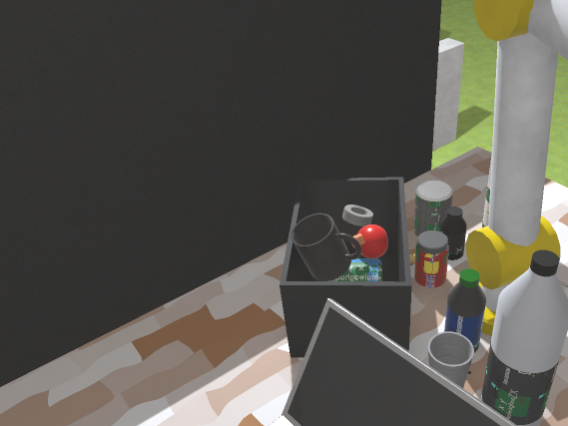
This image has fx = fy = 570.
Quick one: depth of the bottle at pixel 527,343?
Roughly 67.5 cm.
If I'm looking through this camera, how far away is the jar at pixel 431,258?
Roughly 101.2 cm.
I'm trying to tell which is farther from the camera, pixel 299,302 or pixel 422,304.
Pixel 422,304.
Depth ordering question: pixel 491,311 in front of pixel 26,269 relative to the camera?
Yep.
